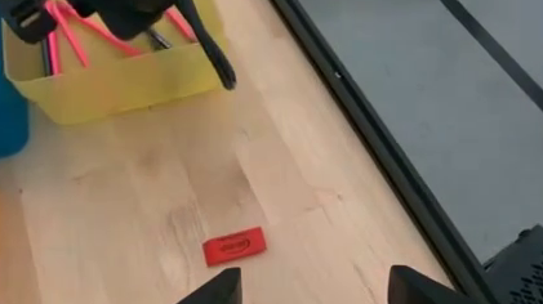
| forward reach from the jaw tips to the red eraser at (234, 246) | 0.21 meters |
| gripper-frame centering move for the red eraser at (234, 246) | Left: 0.04 meters / down: 0.09 meters |
